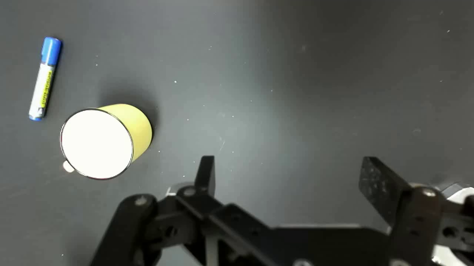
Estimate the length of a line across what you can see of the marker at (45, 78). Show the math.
True size: about 13.2 cm
Opposite edges: (37, 120), (54, 37)
Size in pixels = sqrt((54 - 37)^2 + (120 - 37)^2) = 85 px
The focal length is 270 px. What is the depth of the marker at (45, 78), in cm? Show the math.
Distance = focal length * true size / size in pixels = 270 * 13.2 / 85 = 41.9 cm
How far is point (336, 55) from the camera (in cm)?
39.0
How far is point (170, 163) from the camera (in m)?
0.444
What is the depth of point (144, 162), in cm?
44.6
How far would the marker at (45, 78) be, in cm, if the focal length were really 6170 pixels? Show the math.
Distance = focal length * true size / size in pixels = 6170 * 13.2 / 85 = 958.2 cm
